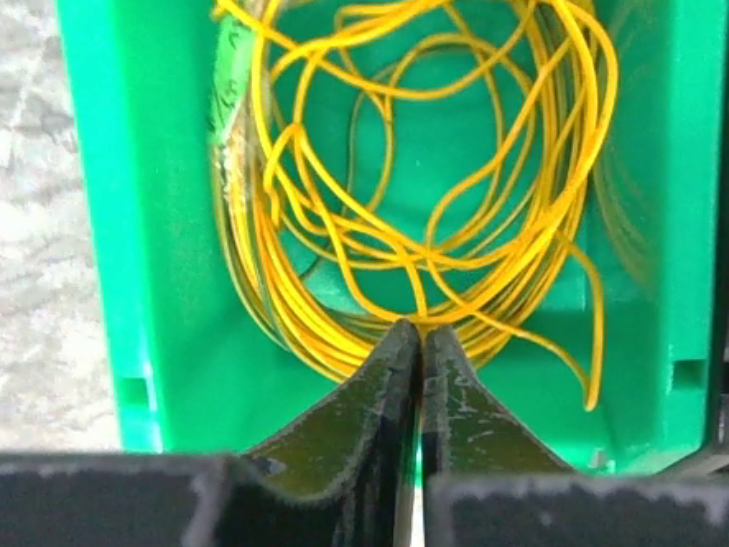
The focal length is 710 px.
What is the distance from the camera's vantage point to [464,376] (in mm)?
108

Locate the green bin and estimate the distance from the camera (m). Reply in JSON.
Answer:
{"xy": [129, 145], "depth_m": 0.138}

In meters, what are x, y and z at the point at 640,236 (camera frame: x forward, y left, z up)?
(0.146, -0.059, 0.008)

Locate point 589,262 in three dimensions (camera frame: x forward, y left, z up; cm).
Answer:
(19.2, -6.3, 0.3)

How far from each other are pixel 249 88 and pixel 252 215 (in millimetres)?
29

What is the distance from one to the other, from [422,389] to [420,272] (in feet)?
0.339

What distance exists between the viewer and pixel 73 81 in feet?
0.442

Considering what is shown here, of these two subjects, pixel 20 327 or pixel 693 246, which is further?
pixel 20 327

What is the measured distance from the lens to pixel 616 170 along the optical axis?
0.533 feet

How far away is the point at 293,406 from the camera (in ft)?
0.662

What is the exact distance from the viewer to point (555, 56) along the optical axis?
0.178 meters

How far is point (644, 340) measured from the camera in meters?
0.147

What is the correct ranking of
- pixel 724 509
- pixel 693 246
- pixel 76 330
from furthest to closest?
pixel 76 330 > pixel 693 246 > pixel 724 509

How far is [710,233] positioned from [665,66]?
0.032 m

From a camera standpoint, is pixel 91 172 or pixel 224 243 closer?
pixel 91 172

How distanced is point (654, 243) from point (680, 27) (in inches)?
1.63

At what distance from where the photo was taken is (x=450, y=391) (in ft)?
0.333

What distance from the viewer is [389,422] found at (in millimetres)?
92
